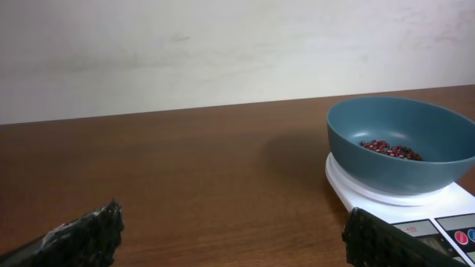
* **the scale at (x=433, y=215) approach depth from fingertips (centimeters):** 13.3
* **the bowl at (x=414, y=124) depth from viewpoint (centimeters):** 34.9
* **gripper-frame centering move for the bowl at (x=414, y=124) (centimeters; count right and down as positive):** [25.8, 6.9]
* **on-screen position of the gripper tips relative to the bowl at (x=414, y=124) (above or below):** below
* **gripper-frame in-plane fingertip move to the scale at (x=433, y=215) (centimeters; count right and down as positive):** [22.3, 13.1]
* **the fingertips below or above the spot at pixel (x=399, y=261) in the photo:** above
